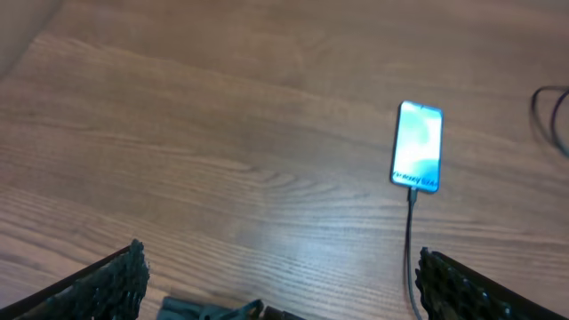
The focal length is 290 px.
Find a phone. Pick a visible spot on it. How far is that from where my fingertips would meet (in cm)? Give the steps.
Where the fingertips would meet: at (282, 263), depth ≈ 9.5 cm
Phone: at (415, 165), depth ≈ 46.7 cm
Ahead = object depth − fingertip depth = 46.7 − 9.5 = 37.2 cm
Right of the fingertips ≈ 21.2 cm
Down from the fingertips ≈ -2.6 cm
Total distance = √(ahead² + right² + down²) = √(37.2² + 21.2² + (-2.6)²) = 42.9 cm
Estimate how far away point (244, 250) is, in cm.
40.8
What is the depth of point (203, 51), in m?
0.54
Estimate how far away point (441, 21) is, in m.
0.61
